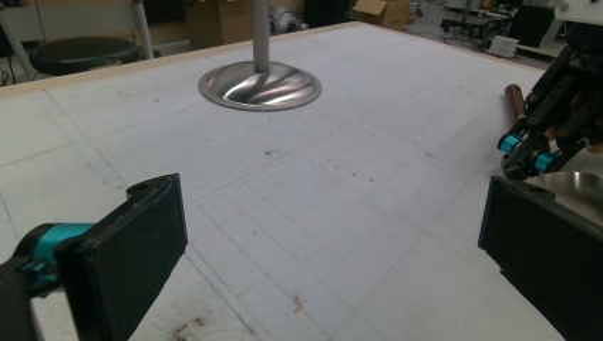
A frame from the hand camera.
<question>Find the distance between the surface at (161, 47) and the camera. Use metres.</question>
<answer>About 2.208 metres.</answer>
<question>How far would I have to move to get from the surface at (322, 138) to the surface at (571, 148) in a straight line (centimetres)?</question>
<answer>About 19.8 centimetres.</answer>
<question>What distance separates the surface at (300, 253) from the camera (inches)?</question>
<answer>The depth is 7.4 inches.</answer>
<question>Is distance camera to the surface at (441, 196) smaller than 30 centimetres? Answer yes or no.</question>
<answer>yes</answer>
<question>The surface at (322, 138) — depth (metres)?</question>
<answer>About 0.301 metres from the camera.</answer>
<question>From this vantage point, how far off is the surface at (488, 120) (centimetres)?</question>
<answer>37.1 centimetres, roughly.</answer>
